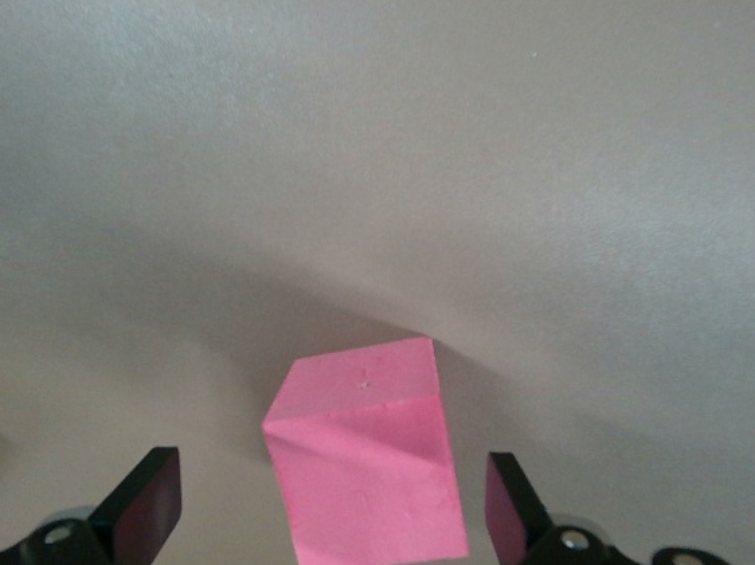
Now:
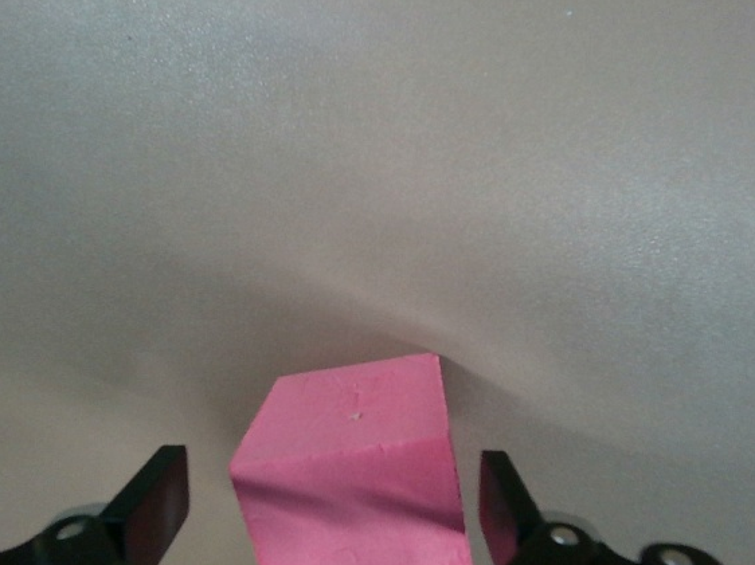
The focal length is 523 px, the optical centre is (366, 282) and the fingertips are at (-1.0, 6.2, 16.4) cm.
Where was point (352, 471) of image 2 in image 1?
[362, 426]
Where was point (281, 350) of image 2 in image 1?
[298, 337]
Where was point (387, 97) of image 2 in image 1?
[386, 122]
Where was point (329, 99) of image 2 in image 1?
[338, 125]
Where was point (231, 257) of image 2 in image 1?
[254, 256]
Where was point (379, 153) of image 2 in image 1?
[380, 169]
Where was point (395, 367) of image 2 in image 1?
[395, 348]
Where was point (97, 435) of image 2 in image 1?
[138, 413]
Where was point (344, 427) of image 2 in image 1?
[355, 393]
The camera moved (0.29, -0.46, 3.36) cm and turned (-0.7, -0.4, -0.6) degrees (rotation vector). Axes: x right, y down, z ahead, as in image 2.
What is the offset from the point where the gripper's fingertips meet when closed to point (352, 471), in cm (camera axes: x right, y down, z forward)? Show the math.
Match in image 1: (362, 426)
Lens distortion: small
With the camera's turn undone = (362, 426) rotated by (0.7, 0.4, 0.6) degrees = (364, 419)
Parallax in y = 419 - 471 = -52 px
Pixels from centre = 419 - 282 = 137 px
Depth = (focal length · move down - pixels from centre · move ahead) / parallax = (523 · (-0.46) - 137 · 3.36) / (-52) = (-240.58 - 460.32) / (-52) = -700.9 / (-52) = 13.5 cm
Right of the camera = (x - centre x) · depth / focal length = (352 - 366) · 13.5 / 523 = -0.4 cm
Down from the camera = (y - centre y) · depth / focal length = (471 - 282) · 13.5 / 523 = 4.9 cm
From the fingertips = (right, down, depth) - fingertips = (-0.4, 4.9, 13.5) - (-1.0, 6.2, 16.4) = (0.6, -1.3, -2.9) cm
Between the fingers? maybe
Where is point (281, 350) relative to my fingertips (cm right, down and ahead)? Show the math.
Match in image 1: (298, 337)
Lens distortion: small
With the camera's turn undone = (298, 337) rotated by (0.7, 0.4, 0.6) degrees = (301, 330)
Parallax in x = 301 - 281 = 20 px
Pixels from centre = 301 - 366 = -65 px
Depth = (focal length · move right - pixels from centre · move ahead) / parallax = (523 · 0.29 - (-65) · 3.36) / 20 = (151.67 - (-218.4)) / 20 = 370.07 / 20 = 18.5 cm
Right of the camera = (x - centre x) · depth / focal length = (281 - 366) · 18.5 / 523 = -3.0 cm
Down from the camera = (y - centre y) · depth / focal length = (350 - 282) · 18.5 / 523 = 2.4 cm
From the fingertips = (right, down, depth) - fingertips = (-3.0, 2.4, 18.5) - (-1.0, 6.2, 16.4) = (-2.0, -3.8, 2.1) cm
Between the fingers? no
